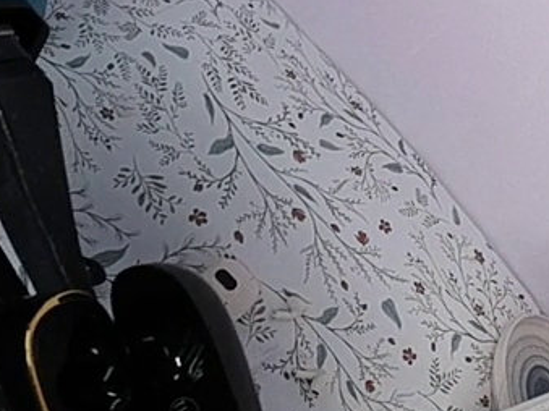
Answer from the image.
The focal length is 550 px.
The surface at (352, 300) appears at a camera distance of 50.2 centimeters.
Subtracting the depth of the open case @ (70, 387) from that of the surface at (188, 238) gives 36.5 centimeters.
The distance from the camera to the surface at (326, 397) is 43.4 centimeters.
As far as I can tell, the surface at (188, 112) is 53.2 centimeters from the camera.
The surface at (353, 21) has a depth from the camera of 66.7 centimeters.
Out of the surface at (413, 144) and the surface at (449, 381), the one further from the camera is the surface at (413, 144).
